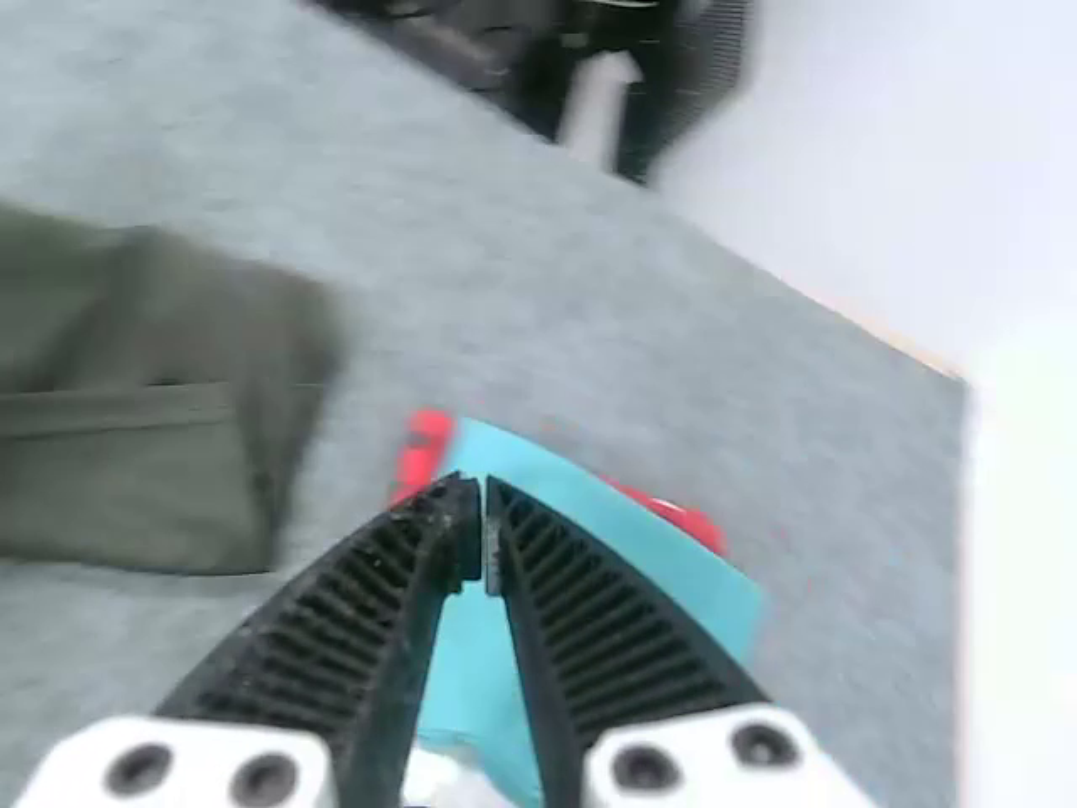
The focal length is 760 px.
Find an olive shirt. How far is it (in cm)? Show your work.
Location: (165, 362)
Opposite edges: (140, 568), (172, 237)
Apparent span = sqrt((172 - 140)^2 + (568 - 237)^2) = 333 px
Real span: about 14.5 cm
Depth = focal length * real span / apparent span = 760 * 14.5 / 333 = 33.1 cm
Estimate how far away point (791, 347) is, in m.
0.492
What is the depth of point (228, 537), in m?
0.320
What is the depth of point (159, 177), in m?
0.349
